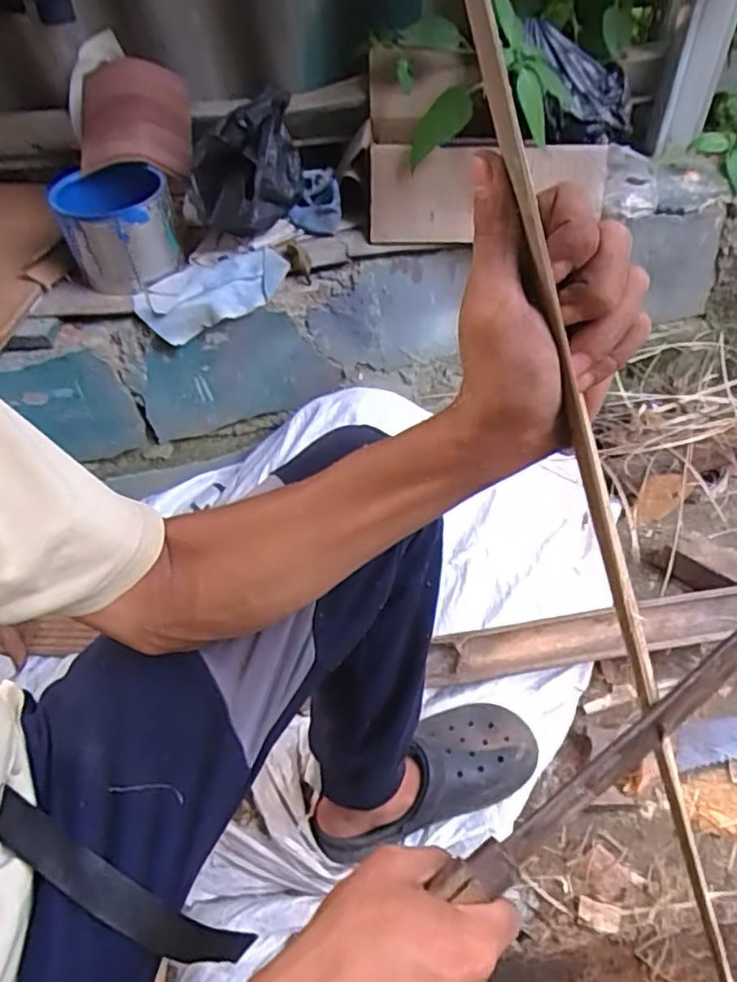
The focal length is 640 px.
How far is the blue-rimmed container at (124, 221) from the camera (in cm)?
89.0
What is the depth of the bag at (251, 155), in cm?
89.3
